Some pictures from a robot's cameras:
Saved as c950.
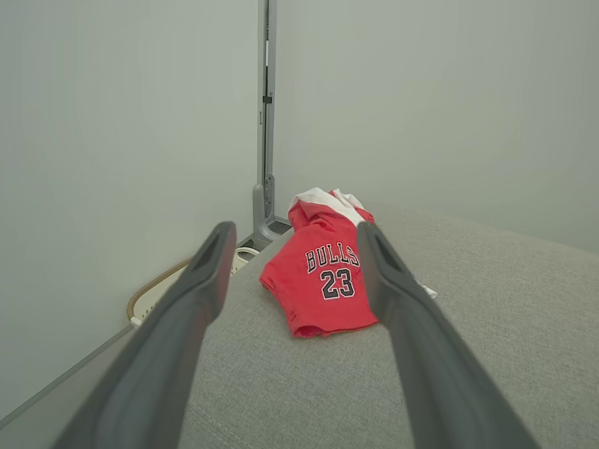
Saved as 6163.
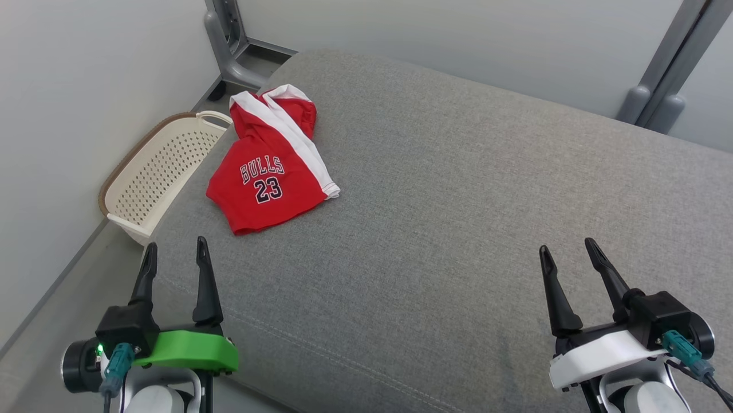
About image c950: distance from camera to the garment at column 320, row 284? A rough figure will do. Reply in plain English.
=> The garment at column 320, row 284 has a depth from the camera of 34 cm.
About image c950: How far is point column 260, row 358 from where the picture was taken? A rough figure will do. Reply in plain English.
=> Along the camera's viewing axis, point column 260, row 358 is 28 cm out.
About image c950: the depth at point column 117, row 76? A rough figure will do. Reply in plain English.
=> Relative to the camera, point column 117, row 76 sits at a depth of 47 cm.
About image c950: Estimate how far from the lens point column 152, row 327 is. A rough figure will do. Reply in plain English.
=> The depth at point column 152, row 327 is 6 cm.
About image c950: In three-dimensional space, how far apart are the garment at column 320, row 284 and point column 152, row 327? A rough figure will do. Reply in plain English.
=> Going straight from the garment at column 320, row 284 to point column 152, row 327 covers 28 cm.
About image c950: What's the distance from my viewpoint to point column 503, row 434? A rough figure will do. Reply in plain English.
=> From where the picture was taken, point column 503, row 434 is about 5 cm away.
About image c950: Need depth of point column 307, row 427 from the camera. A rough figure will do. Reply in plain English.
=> The distance between the lens and point column 307, row 427 is 24 cm.
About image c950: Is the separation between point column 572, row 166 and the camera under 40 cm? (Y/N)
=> N
